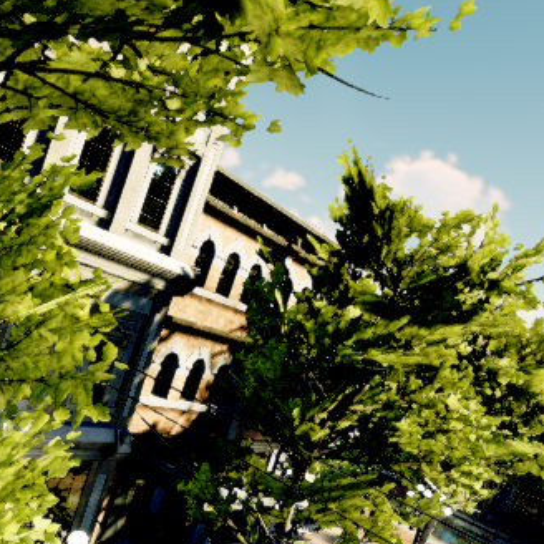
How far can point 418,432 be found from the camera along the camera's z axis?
9.45m

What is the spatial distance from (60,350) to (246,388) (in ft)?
19.1

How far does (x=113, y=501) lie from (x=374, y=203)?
8.91 metres

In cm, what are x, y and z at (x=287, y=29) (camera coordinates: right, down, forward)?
(7, -121, 279)

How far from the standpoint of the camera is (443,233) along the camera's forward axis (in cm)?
1082

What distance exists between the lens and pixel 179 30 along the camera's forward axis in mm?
3414

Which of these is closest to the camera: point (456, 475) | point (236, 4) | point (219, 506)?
point (236, 4)

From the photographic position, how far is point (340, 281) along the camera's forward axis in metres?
11.3

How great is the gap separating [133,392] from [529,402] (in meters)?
12.7

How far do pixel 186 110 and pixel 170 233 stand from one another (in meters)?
7.25

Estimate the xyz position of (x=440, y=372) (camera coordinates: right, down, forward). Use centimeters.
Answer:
(316, 194, 1018)

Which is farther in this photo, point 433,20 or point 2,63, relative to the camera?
point 433,20

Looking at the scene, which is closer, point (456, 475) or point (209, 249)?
point (456, 475)

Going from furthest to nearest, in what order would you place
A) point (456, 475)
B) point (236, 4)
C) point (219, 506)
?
point (219, 506), point (456, 475), point (236, 4)

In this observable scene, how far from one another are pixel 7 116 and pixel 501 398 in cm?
1743

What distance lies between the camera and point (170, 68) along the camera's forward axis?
4507 mm

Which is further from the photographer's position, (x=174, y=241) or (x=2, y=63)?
(x=174, y=241)

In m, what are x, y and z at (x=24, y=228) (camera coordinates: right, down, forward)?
(-2.15, -0.37, 4.48)

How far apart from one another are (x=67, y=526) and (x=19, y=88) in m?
9.65

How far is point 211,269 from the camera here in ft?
42.0

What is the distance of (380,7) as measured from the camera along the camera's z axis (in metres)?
2.58

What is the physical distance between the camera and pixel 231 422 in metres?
14.3

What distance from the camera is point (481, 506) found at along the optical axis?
3405 centimetres
